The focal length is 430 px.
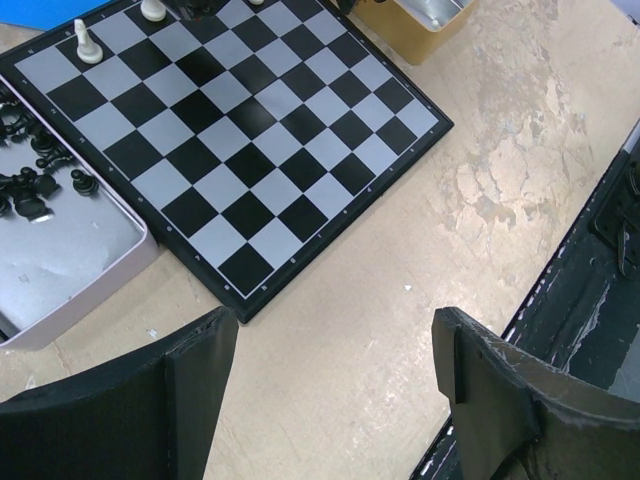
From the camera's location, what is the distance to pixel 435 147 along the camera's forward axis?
43.1 cm

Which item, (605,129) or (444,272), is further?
(605,129)

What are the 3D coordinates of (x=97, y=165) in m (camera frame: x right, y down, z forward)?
(-0.169, -0.057, 0.346)

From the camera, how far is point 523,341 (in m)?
0.384

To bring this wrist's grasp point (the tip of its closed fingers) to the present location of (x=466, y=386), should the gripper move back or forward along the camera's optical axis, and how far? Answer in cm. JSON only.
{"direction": "back", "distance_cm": 3.6}

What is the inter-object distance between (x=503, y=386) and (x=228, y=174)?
31.2cm

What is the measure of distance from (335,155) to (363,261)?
9.8 centimetres

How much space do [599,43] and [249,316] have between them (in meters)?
0.562

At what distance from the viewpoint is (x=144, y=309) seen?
0.337 meters

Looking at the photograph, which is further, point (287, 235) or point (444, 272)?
point (444, 272)

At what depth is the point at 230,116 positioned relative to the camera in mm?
378

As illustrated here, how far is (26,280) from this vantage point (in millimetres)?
327

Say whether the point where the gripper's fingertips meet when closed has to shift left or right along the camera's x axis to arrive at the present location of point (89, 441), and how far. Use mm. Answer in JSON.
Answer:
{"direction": "left", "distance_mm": 43}

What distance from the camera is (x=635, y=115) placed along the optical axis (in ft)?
1.655

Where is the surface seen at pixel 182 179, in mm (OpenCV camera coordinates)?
(-108, -48, 355)

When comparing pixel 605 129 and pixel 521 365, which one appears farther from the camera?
pixel 605 129

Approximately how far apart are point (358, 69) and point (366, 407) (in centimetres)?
31.2

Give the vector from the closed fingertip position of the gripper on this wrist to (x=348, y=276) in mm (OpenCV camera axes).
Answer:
(18, 5, 227)

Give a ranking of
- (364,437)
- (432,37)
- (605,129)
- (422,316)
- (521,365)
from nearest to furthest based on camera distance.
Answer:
(521,365) < (364,437) < (422,316) < (432,37) < (605,129)

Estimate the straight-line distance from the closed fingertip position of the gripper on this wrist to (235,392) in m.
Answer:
0.216

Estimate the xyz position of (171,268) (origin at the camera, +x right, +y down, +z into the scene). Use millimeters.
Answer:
(-115, 22, 349)

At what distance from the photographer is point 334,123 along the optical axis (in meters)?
0.397

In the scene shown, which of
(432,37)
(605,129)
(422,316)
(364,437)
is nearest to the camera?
(364,437)

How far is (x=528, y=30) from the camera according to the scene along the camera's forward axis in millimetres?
508

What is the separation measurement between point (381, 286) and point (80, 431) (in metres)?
0.322

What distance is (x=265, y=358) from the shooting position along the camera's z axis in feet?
1.124

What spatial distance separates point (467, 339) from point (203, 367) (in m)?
0.072
